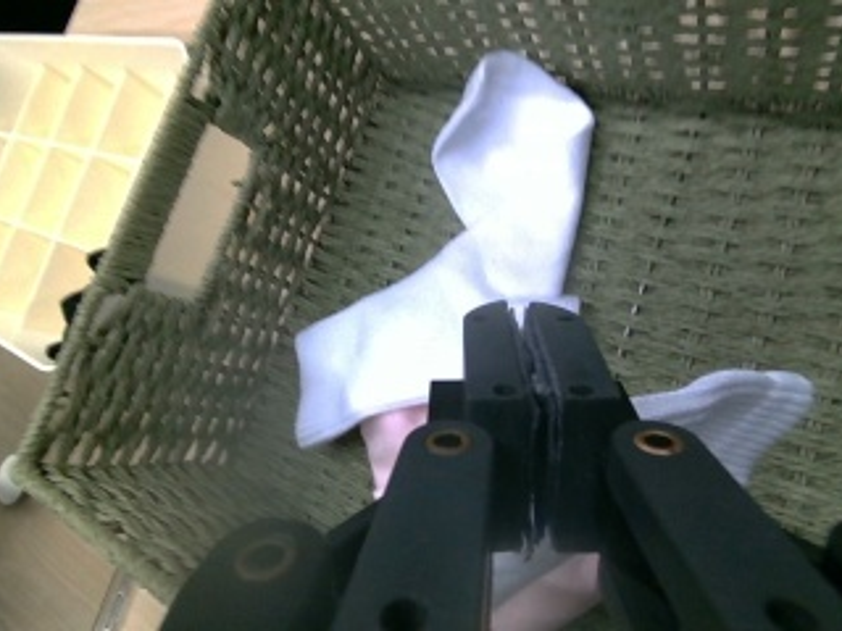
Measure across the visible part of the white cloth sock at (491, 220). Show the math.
Actual size ≈ 18.5 cm
Edges: (357, 422), (574, 96)
Size in the image = sqrt((574 - 357)^2 + (422 - 96)^2) = 392 px
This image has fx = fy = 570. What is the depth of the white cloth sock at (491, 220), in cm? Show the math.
Distance from the camera = focal length * actual size / size in the image = 570 * 18.5 / 392 = 26.9 cm
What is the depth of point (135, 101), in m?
0.399
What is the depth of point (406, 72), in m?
0.330
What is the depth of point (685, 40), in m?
0.226
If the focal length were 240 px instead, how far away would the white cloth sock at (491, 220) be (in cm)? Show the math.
Distance from the camera = focal length * actual size / size in the image = 240 * 18.5 / 392 = 11.3 cm
